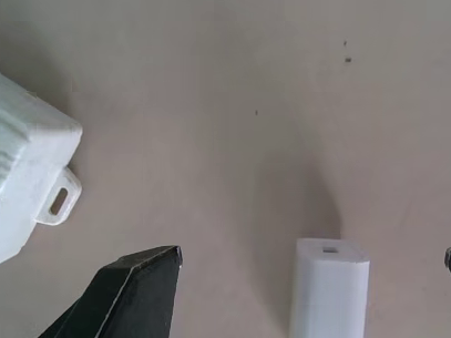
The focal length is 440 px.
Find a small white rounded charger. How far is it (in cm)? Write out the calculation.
Position in the image: (328, 317)
Edges: (289, 328), (363, 333)
Size in pixels = √((363 − 289)² + (333 − 328)²) = 74 px
Real size ≈ 2.4 cm
Depth = focal length × real size ÷ size in pixels = 440 × 2.4 ÷ 74 = 14.3 cm
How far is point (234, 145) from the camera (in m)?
0.15
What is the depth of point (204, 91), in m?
0.15
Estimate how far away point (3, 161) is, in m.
0.12
